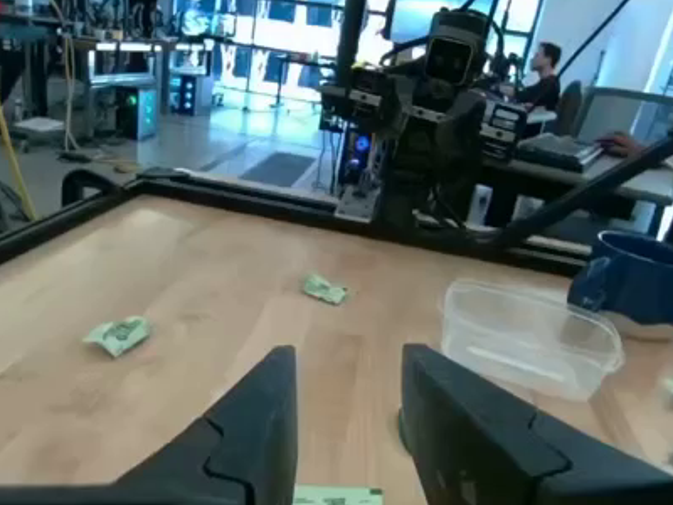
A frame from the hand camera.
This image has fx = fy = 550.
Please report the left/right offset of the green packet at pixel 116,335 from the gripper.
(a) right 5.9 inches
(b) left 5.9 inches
(b)
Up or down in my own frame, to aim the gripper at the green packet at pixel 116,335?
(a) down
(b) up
(a)
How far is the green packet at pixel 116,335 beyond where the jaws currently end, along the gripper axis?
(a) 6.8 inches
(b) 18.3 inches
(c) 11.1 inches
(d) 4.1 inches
(c)
